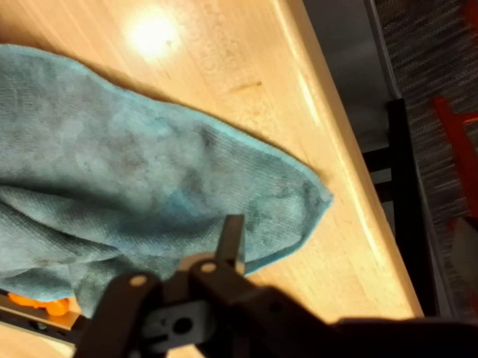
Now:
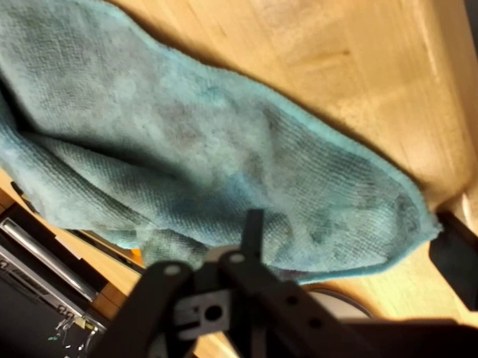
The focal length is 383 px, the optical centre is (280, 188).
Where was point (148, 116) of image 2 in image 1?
[92, 152]
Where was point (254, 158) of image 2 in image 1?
[192, 173]
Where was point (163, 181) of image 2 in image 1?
[107, 208]
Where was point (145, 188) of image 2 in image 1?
[91, 216]
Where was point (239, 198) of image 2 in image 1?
[177, 213]
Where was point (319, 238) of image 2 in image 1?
[251, 227]
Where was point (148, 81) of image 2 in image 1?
[100, 118]
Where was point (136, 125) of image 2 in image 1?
[78, 163]
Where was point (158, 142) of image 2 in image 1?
[99, 176]
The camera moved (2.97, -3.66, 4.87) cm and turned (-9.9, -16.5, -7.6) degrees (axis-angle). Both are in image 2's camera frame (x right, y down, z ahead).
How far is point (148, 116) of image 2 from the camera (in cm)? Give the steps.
Match in image 1: (92, 152)
Lens distortion: small
With the camera's turn undone = (92, 152) rotated by (9.9, 16.5, 7.6) degrees = (221, 73)
Parallax in x = 221 - 148 = 73 px
Pixels from centre = 221 - 280 = -59 px
Depth = (focal length * move right - pixels from centre * move ahead) / parallax = (383 * 2.97 - (-59) * 4.87) / 73 = (1137.51 - (-287.33)) / 73 = 1424.84 / 73 = 19.5 cm
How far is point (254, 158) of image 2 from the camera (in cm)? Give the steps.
Match in image 1: (192, 173)
Lens distortion: small
With the camera's turn undone = (192, 173) rotated by (9.9, 16.5, 7.6) degrees = (310, 102)
Parallax in x = 310 - 254 = 56 px
Pixels from centre = 310 - 280 = 30 px
Depth = (focal length * move right - pixels from centre * move ahead) / parallax = (383 * 2.97 - 30 * 4.87) / 56 = (1137.51 - 146.1) / 56 = 991.41 / 56 = 17.7 cm
